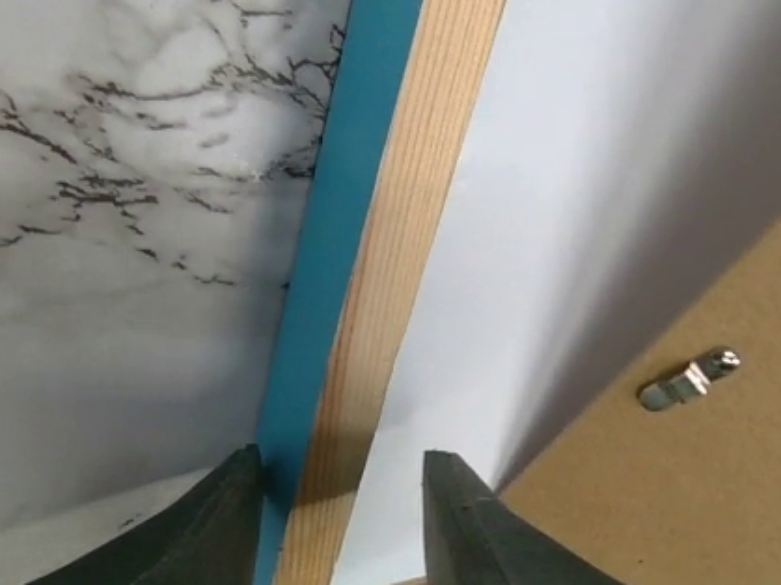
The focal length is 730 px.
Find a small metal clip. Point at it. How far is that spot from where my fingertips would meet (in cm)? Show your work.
Where the fingertips would meet: pixel (348, 470), depth ≈ 14.9 cm
Small metal clip: pixel (716, 364), depth ≈ 17.1 cm
Ahead = object depth − fingertip depth = 17.1 − 14.9 = 2.2 cm
Right of the fingertips ≈ 8.6 cm
Down from the fingertips ≈ -2.2 cm
Distance = √(ahead² + right² + down²) = √(2.2² + 8.6² + (-2.2)²) = 9.1 cm
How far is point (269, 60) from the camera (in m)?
0.117
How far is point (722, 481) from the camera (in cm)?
17.7
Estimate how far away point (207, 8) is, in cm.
10.8
